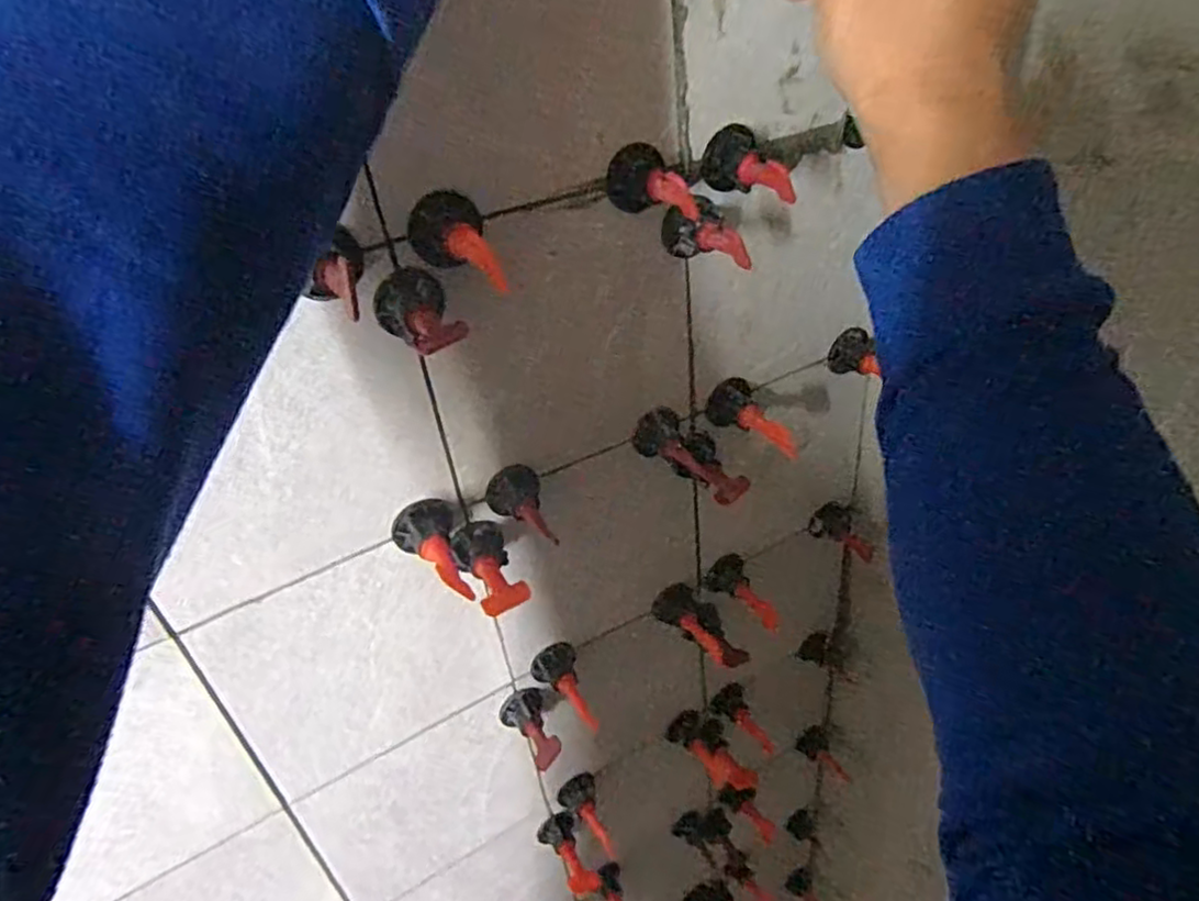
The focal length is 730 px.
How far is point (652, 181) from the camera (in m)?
0.324
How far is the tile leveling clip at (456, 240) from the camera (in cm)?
30.7
